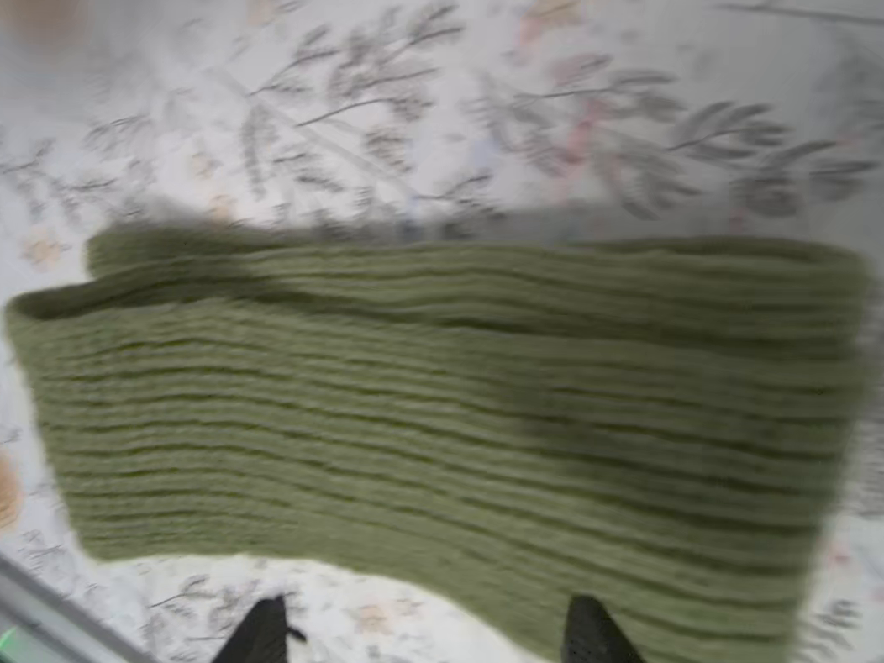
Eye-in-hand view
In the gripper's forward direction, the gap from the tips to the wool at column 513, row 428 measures 6.1 centimetres.
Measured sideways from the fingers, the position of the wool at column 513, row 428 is 2.3 centimetres to the right.
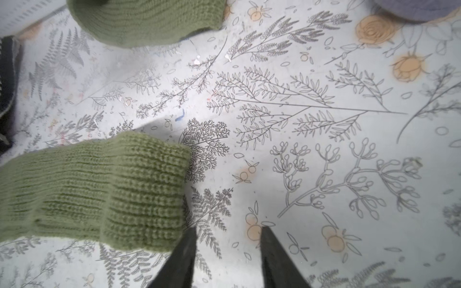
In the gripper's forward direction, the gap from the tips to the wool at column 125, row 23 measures 19.2 centimetres.
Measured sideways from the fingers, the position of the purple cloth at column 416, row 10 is 12.9 centimetres to the right.
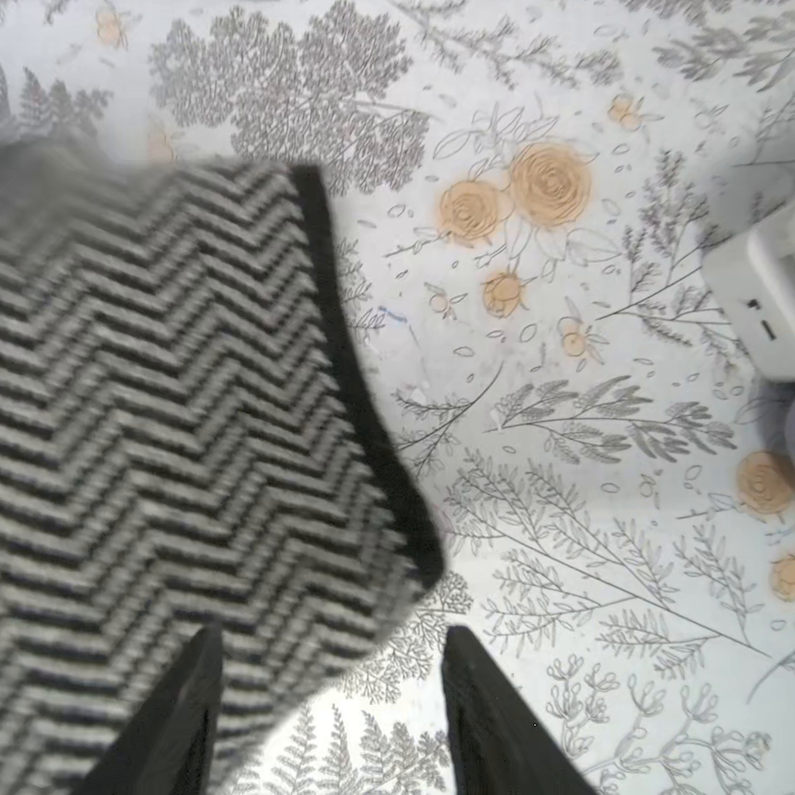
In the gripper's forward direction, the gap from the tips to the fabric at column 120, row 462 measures 9.3 centimetres.
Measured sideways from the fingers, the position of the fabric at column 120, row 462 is 9.0 centimetres to the left.
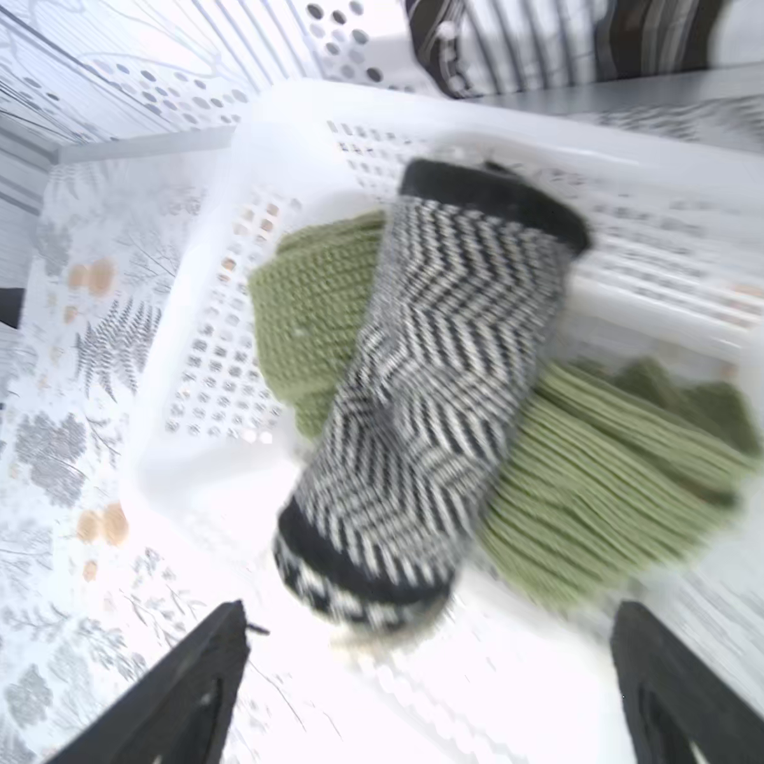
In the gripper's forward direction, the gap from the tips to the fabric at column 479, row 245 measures 12.8 centimetres.
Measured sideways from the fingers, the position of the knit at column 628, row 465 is 8.9 centimetres to the right.
